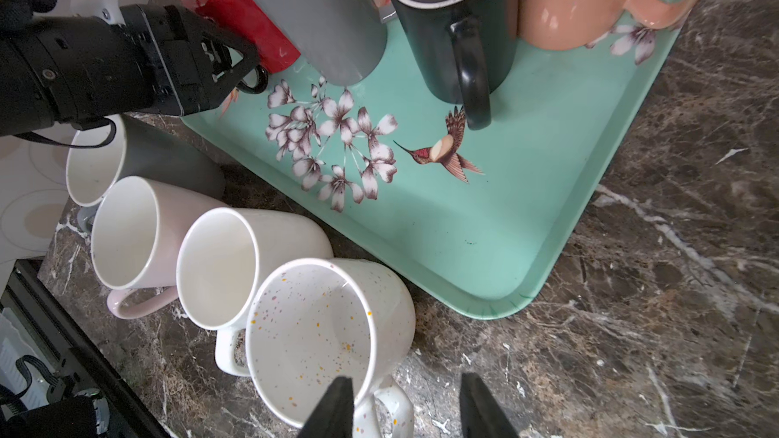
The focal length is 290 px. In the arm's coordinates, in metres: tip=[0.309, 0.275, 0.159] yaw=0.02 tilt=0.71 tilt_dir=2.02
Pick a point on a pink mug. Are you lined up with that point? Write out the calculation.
Pink mug: at (573, 1)
Where the gripper would land, going straight down: (466, 323)
Error right in the picture: about 0.083 m
Error up in the picture: about 0.196 m
Picture right, in the arm's axes = (cos(yaw), sin(yaw)) = (cos(0.02), sin(0.02)) = (1.000, 0.020)
Picture up, in the arm's axes = (-sin(yaw), cos(yaw)) = (-0.020, 1.000)
Move = error right * picture right + error up * picture up = 0.083 * (1.000, 0.020) + 0.196 * (-0.020, 1.000) = (0.079, 0.198) m
New position = tip + move = (0.309, 0.275) + (0.079, 0.198) = (0.388, 0.473) m
Length of the move = sqrt(0.079^2 + 0.198^2) = 0.213 m
Lined up (within 0.02 m)? 0.213 >= 0.02, so no
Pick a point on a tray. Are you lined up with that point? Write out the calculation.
Tray: at (472, 239)
Where the gripper would land, going straight down: (466, 323)
Error right in the picture: about 0.008 m
Error up in the picture: about 0.062 m
Picture right, in the arm's axes = (cos(yaw), sin(yaw)) = (cos(0.02), sin(0.02)) = (1.000, 0.020)
Picture up, in the arm's axes = (-sin(yaw), cos(yaw)) = (-0.020, 1.000)
Move = error right * picture right + error up * picture up = 0.008 * (1.000, 0.020) + 0.062 * (-0.020, 1.000) = (0.007, 0.062) m
New position = tip + move = (0.309, 0.275) + (0.007, 0.062) = (0.316, 0.337) m
Length of the move = sqrt(0.007^2 + 0.062^2) = 0.062 m
Lined up (within 0.02 m)? 0.062 >= 0.02, so no
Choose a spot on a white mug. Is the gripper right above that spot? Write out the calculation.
White mug: at (238, 244)
Where the gripper would land, going straight down: (466, 323)
Error right in the picture: about -0.192 m
Error up in the picture: about 0.062 m
Picture right, in the arm's axes = (cos(yaw), sin(yaw)) = (cos(0.02), sin(0.02)) = (1.000, 0.020)
Picture up, in the arm's axes = (-sin(yaw), cos(yaw)) = (-0.020, 1.000)
Move = error right * picture right + error up * picture up = -0.192 * (1.000, 0.020) + 0.062 * (-0.020, 1.000) = (-0.193, 0.058) m
New position = tip + move = (0.309, 0.275) + (-0.193, 0.058) = (0.116, 0.333) m
Length of the move = sqrt((-0.193)^2 + 0.058^2) = 0.202 m
Lined up (within 0.02 m)? 0.202 >= 0.02, so no
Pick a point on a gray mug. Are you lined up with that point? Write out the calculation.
Gray mug: at (316, 2)
Where the gripper would land, going straight down: (466, 323)
Error right in the picture: about -0.083 m
Error up in the picture: about 0.213 m
Picture right, in the arm's axes = (cos(yaw), sin(yaw)) = (cos(0.02), sin(0.02)) = (1.000, 0.020)
Picture up, in the arm's axes = (-sin(yaw), cos(yaw)) = (-0.020, 1.000)
Move = error right * picture right + error up * picture up = -0.083 * (1.000, 0.020) + 0.213 * (-0.020, 1.000) = (-0.087, 0.211) m
New position = tip + move = (0.309, 0.275) + (-0.087, 0.211) = (0.222, 0.486) m
Length of the move = sqrt((-0.087)^2 + 0.211^2) = 0.228 m
Lined up (within 0.02 m)? 0.228 >= 0.02, so no
